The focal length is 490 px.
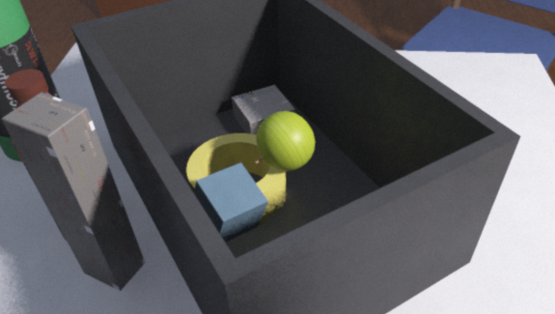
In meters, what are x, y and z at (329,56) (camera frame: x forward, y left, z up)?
(0.570, -0.061, 0.116)

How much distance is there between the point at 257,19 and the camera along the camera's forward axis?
636 millimetres

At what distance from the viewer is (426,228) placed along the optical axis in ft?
1.283

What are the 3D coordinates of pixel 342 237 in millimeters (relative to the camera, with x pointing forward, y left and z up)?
(330, -44, -54)

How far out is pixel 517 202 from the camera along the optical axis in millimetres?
555

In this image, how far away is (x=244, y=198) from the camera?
0.449 metres

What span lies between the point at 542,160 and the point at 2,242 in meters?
0.641

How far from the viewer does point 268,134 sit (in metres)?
0.496

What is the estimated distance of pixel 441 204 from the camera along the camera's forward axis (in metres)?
0.380

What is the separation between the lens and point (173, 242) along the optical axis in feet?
1.482

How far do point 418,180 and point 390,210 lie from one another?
31 millimetres

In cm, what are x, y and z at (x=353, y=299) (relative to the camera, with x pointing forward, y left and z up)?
(39.9, -6.3, -11.7)

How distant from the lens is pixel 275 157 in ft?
1.635

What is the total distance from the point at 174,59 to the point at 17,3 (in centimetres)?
17.2

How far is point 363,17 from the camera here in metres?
2.801
